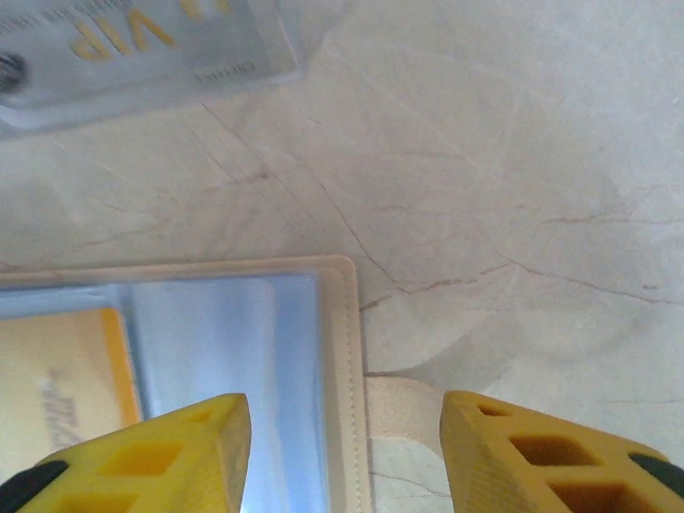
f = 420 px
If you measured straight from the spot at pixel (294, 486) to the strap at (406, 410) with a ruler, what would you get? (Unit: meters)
0.048
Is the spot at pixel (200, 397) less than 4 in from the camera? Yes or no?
No.
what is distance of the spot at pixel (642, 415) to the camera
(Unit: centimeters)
13.4
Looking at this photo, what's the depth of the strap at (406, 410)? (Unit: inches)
5.5
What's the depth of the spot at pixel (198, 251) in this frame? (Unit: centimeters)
13.9
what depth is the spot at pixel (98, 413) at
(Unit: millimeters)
142
